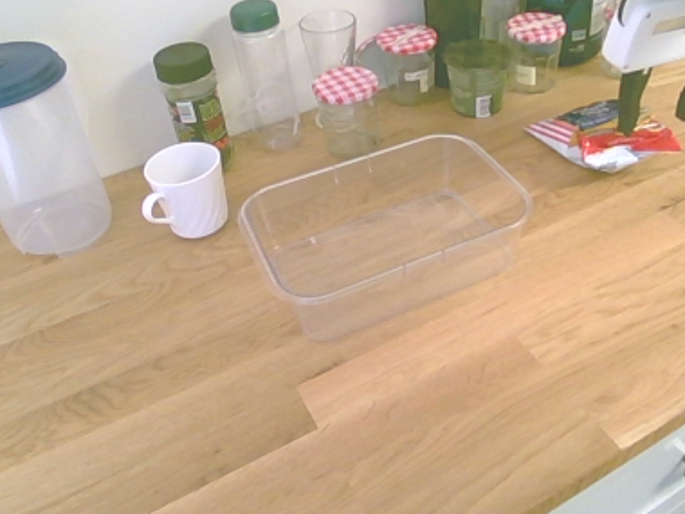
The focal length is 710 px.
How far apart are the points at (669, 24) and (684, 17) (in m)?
0.018
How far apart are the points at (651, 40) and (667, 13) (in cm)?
2.9
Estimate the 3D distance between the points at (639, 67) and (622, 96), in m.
0.060
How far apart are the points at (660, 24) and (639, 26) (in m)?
0.032
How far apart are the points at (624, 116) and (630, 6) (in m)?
0.146
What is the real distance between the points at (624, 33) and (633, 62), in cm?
3.6
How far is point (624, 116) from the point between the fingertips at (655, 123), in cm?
5.5
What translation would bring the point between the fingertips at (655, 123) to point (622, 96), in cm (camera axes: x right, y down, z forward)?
-5.1, -2.6, -4.3
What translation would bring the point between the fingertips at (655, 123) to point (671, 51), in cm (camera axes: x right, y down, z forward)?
-1.7, -6.6, -9.3
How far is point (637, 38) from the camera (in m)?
0.696
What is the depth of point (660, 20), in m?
0.699
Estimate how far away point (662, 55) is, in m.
0.727
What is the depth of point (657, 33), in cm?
70.4
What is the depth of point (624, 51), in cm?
70.0
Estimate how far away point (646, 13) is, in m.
0.681
